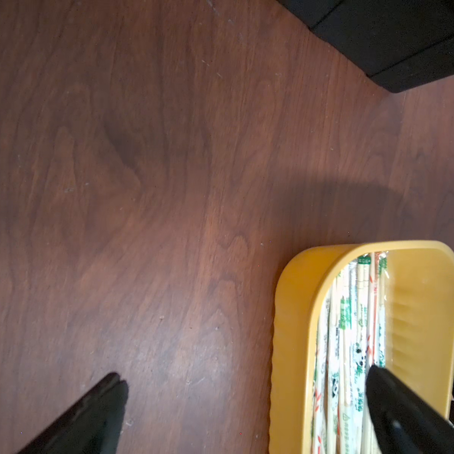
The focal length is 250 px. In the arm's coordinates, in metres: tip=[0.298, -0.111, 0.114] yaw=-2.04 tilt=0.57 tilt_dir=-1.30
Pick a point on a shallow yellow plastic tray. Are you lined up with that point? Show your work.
Shallow yellow plastic tray: at (425, 276)
Where the gripper would land: (190, 292)
Gap right in the picture ~ 0.208 m
Gap up in the picture ~ -0.004 m
Picture right, in the arm's axes = (cos(yaw), sin(yaw)) = (cos(-2.04), sin(-2.04)) = (-0.452, -0.892)
Picture up, in the arm's axes = (-sin(yaw), cos(yaw)) = (0.892, -0.452)
Move = gap right * picture right + gap up * picture up = 0.208 * (-0.452, -0.892) + (-0.004) * (0.892, -0.452) = (-0.098, -0.184) m
Goal = tip + move = (0.298, -0.111) + (-0.098, -0.184) = (0.200, -0.295) m
Length of the move = sqrt((-0.098)**2 + (-0.184)**2) = 0.208 m
Lined up (within 0.02 m)? 0.208 >= 0.02, so no
